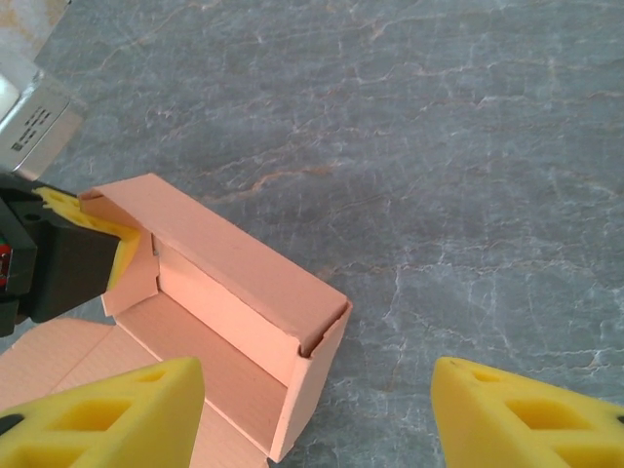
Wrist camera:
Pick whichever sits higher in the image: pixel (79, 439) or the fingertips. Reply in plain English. The fingertips are higher in the image.
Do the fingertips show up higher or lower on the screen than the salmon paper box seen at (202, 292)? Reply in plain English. In the picture, the fingertips appear lower than the salmon paper box seen at (202, 292).
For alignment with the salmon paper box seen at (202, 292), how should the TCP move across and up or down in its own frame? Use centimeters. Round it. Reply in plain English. Shift 8 centimeters left and 8 centimeters down.
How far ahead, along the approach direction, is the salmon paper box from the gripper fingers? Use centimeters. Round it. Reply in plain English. Looks like 14 centimeters.
